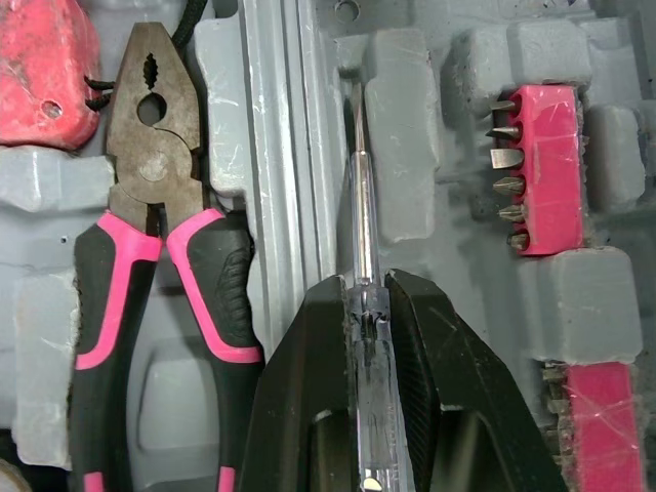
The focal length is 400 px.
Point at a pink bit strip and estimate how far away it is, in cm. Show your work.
Pixel: (135, 246)
Endpoints: (111, 353), (131, 226)
Apparent size = sqrt((131 - 111)^2 + (353 - 226)^2) = 129 px
Actual size: about 3.5 cm
Depth = focal length * actual size / apparent size = 400 * 3.5 / 129 = 10.9 cm
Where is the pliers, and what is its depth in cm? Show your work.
Pixel: (208, 241)
Endpoints: (74, 255), (250, 261)
Apparent size = sqrt((250 - 74)^2 + (261 - 255)^2) = 176 px
Actual size: about 4.9 cm
Depth = focal length * actual size / apparent size = 400 * 4.9 / 176 = 11.1 cm
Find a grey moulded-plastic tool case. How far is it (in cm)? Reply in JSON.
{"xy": [272, 64], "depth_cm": 11.4}
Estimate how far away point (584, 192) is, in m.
0.111
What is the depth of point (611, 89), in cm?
12.0
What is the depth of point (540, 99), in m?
0.111
